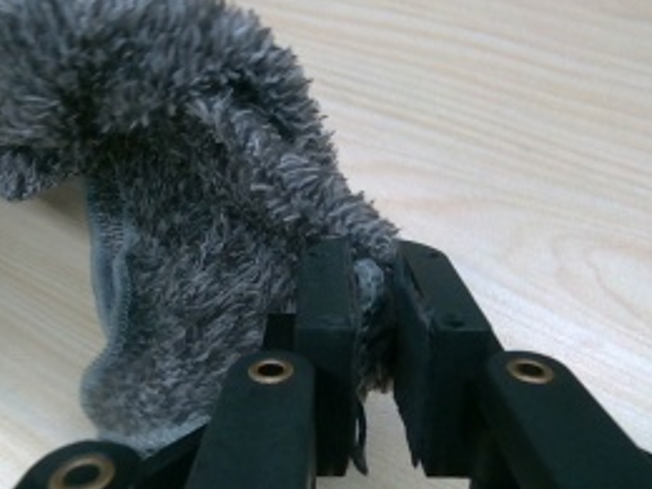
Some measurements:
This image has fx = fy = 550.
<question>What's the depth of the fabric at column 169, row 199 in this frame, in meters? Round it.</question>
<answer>0.14 m</answer>
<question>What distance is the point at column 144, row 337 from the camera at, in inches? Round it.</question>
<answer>6 in</answer>
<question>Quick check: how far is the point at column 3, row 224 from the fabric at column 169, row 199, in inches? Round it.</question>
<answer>5 in</answer>
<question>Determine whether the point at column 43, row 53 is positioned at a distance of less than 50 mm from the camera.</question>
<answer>no</answer>
